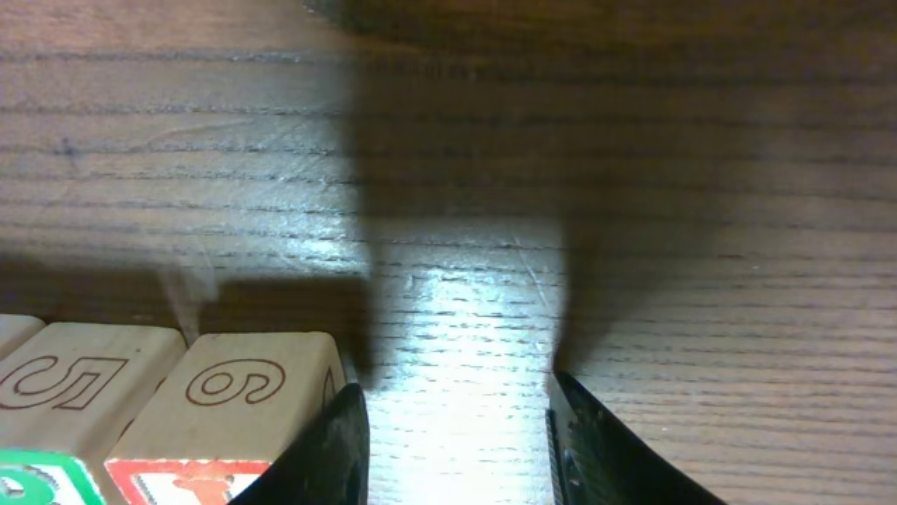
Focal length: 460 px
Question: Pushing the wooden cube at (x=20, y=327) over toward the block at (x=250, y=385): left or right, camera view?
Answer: right

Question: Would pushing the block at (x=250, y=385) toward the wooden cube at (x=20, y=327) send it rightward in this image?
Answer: no

